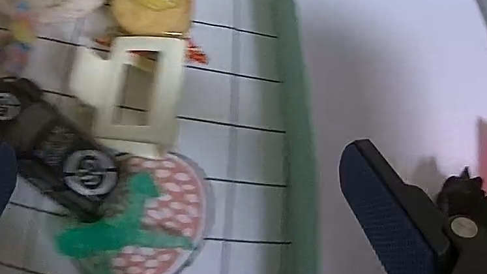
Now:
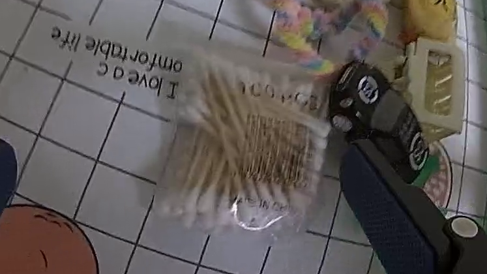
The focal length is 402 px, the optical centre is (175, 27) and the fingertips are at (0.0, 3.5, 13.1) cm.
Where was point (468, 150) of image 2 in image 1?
[239, 161]
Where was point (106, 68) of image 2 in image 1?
out of view
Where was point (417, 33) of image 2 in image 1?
[121, 32]
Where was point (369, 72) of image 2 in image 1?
[8, 87]
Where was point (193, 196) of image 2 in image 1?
out of view
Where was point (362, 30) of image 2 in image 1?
[17, 41]
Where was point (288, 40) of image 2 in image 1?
out of view
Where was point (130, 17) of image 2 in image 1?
out of view
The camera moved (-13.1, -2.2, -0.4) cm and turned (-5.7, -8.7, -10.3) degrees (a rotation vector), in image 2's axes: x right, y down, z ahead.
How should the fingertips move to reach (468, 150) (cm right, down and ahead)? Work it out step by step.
In image 1: (239, 161)
Lens distortion: too large to triangulate
Estimated depth ≈ 18.9 cm
Right of the camera ≈ 17.9 cm
Down from the camera ≈ 7.5 cm
Offset = (right, down, depth) − fingertips = (17.9, 7.5, 18.9) − (0.0, 3.5, 13.1) = (17.9, 4.0, 5.8) cm
If I closed now, would that point be between the fingertips? no
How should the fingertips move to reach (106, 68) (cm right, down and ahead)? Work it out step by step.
In image 1: out of view, so can't triangulate
Estimated depth ≈ 18.7 cm
Right of the camera = (x − centre x) × depth / focal length = (106 − 175) × 18.7 / 402 = -3.2 cm
Down from the camera = (y − centre y) × depth / focal length = (68 − 27) × 18.7 / 402 = 1.9 cm
Offset = (right, down, depth) − fingertips = (-3.2, 1.9, 18.7) − (0.0, 3.5, 13.1) = (-3.2, -1.6, 5.6) cm
If I closed now, would that point be between the fingertips? no
